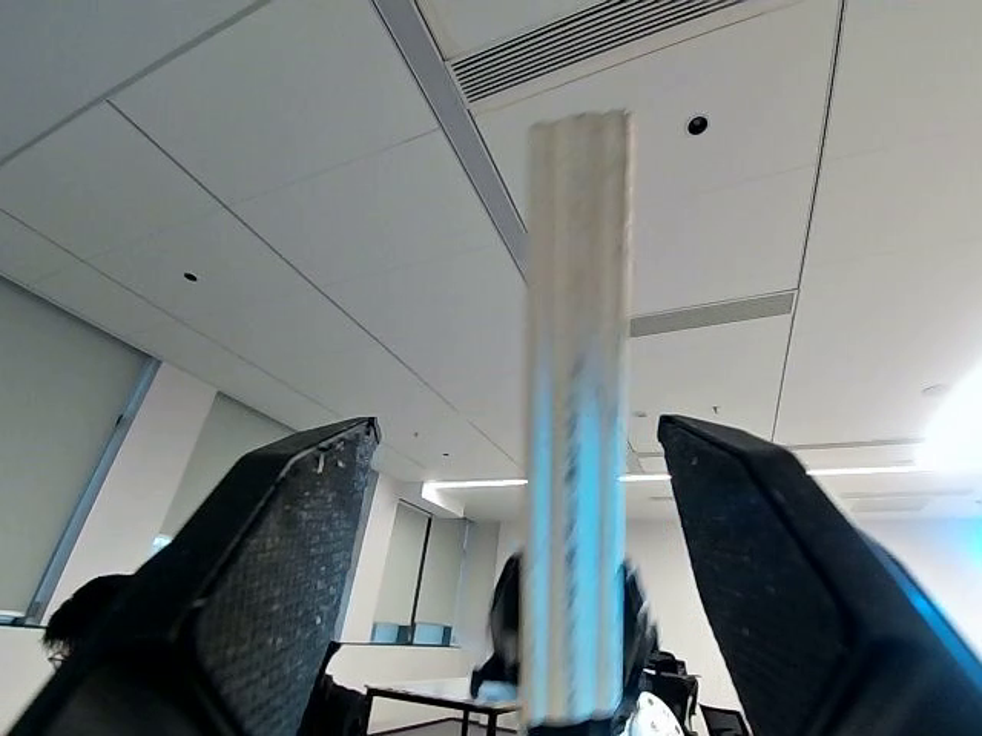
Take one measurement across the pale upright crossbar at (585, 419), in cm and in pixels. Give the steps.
Actual size ~ 2.0 cm
Edges: (526, 418), (624, 420)
Size in pixels = sqrt((624 - 526)**2 + (420 - 418)**2) = 98 px
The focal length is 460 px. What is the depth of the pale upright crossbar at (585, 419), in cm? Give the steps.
Distance from the camera = focal length * actual size / size in pixels = 460 * 2.0 / 98 = 9.4 cm
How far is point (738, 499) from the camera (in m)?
0.070
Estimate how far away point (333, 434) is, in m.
0.084
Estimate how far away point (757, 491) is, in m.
0.066
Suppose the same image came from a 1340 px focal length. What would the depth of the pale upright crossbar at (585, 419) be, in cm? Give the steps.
Distance from the camera = focal length * actual size / size in pixels = 1340 * 2.0 / 98 = 27.3 cm
